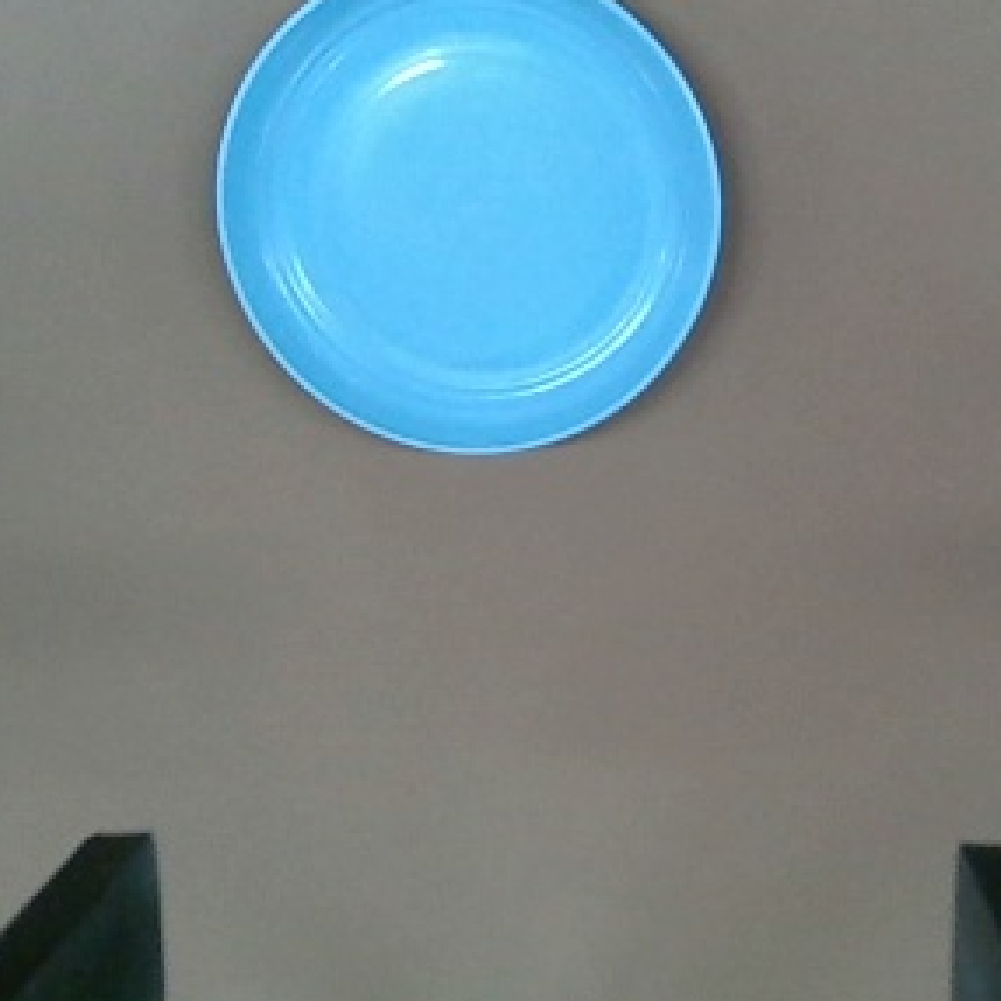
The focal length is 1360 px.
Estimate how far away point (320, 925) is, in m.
0.647
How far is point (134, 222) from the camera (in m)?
0.562
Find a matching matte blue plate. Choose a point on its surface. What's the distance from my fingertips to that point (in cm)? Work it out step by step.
Where the fingertips would meet: pixel (570, 876), depth ≈ 16.4 cm
Matching matte blue plate: pixel (470, 201), depth ≈ 55.1 cm
Forward = object depth - fingertip depth = 55.1 - 16.4 = 38.7 cm
Right of the fingertips ≈ -6.6 cm
Down from the fingertips ≈ -13.4 cm
Straight-line distance = sqrt(forward^2 + right^2 + down^2) = sqrt(38.7^2 + (-6.6)^2 + (-13.4)^2) = 41.5 cm
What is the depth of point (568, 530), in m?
0.595
